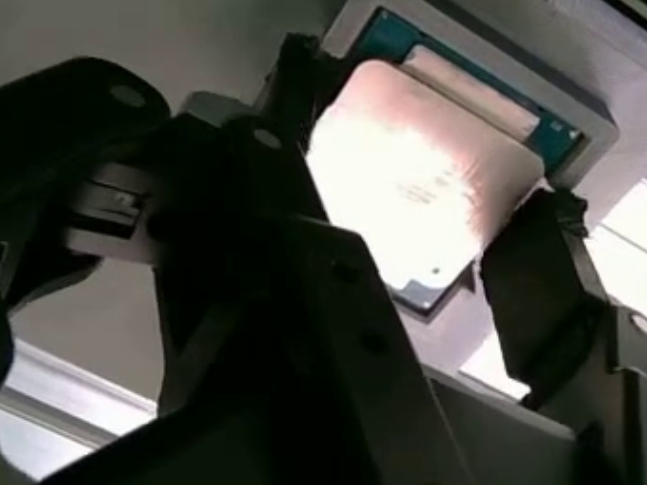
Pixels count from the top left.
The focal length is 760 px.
Q1. Depth to the surface at (x=145, y=128), please.
A1. Roughly 0.102 metres.

Q2. distance camera the surface at (x=539, y=280)
A2. It's about 0.135 metres away.

Q3. From the camera's viewpoint, is the surface at (x=600, y=360) closer in than the surface at (x=396, y=170)?
A3. Yes

Q4. Please tell me the depth of the surface at (x=4, y=335) as seen from the camera.
A4. It's 0.068 metres away.

Q5. Estimate how far the surface at (x=396, y=170) lies from the surface at (x=4, y=335) in the physical scene.
A5. Around 0.092 metres.

